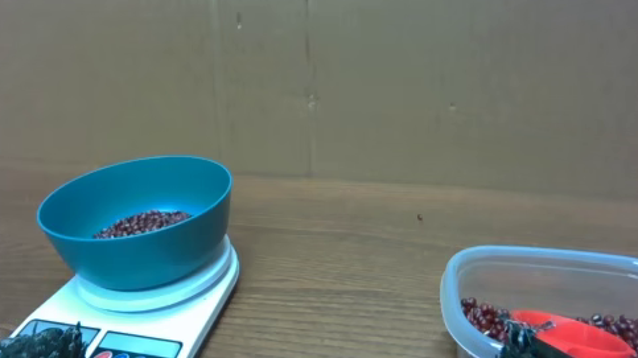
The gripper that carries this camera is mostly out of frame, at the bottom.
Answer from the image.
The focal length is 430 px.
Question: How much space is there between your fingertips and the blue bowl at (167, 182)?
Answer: 392 millimeters

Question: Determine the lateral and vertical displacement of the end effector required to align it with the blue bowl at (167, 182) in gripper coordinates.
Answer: 138 millimeters left; 108 millimeters down

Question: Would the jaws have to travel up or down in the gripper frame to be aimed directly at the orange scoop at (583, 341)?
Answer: down

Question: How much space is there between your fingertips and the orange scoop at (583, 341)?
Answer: 241 millimeters

